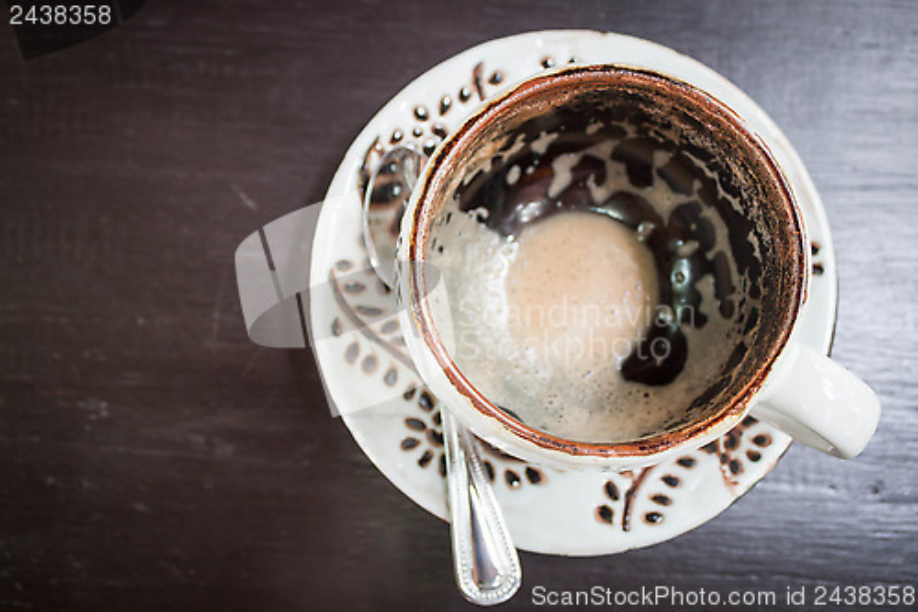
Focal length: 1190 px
Exceeds 8 centimeters in width: the white saucer at column 414, row 410? Write 1 for yes and 0 for no.
1
How wide does the white ceramic cup at column 772, row 278 measure, in centimeters?
Roughly 9.1 centimeters
What's the depth to the white saucer at column 414, row 410, in centimeters?
Roughly 31.4 centimeters
Could you tell me how far apart the white saucer at column 414, row 410 and the white ceramic cup at column 772, row 278 really are, in centimeters?
Roughly 9.8 centimeters
